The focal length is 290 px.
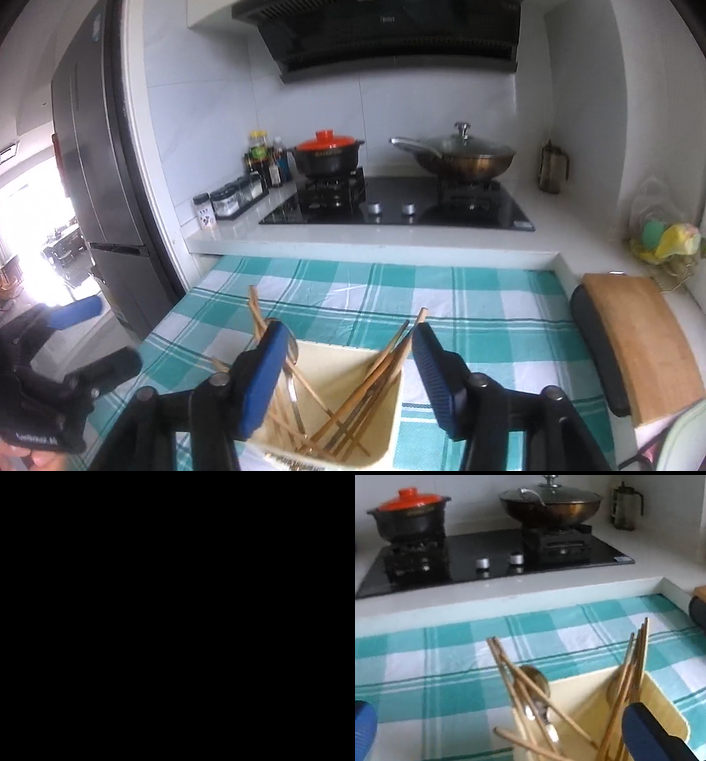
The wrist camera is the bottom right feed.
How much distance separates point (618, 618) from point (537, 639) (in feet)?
0.66

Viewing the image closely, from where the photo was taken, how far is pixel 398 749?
1.163 feet

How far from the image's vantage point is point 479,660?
0.53 m

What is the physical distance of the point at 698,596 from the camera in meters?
0.60

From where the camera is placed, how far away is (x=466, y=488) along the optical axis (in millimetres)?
1008

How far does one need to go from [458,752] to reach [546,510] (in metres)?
0.62

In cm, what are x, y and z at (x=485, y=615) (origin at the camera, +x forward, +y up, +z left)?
(62.7, 0.6, 9.7)

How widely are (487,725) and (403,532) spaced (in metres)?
0.57

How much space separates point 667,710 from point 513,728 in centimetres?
21.8

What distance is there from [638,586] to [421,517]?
59.3cm

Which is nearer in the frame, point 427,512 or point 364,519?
point 427,512

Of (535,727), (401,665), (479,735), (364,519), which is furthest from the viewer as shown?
(364,519)

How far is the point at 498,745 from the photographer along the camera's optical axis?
0.38 meters

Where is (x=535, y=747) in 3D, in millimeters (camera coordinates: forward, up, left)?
(236, -111, -7)

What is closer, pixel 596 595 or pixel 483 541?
pixel 596 595

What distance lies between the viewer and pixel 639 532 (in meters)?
1.08

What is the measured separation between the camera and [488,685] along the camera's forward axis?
47.6 cm

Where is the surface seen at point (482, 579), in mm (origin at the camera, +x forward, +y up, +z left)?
(691, 93, 113)

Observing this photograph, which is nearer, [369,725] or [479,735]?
[369,725]

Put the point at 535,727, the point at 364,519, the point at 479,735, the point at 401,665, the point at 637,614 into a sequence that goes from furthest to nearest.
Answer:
the point at 364,519
the point at 637,614
the point at 401,665
the point at 479,735
the point at 535,727

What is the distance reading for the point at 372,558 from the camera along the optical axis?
0.87 m

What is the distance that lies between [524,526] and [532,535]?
0.265ft

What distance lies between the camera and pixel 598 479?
3.674 ft
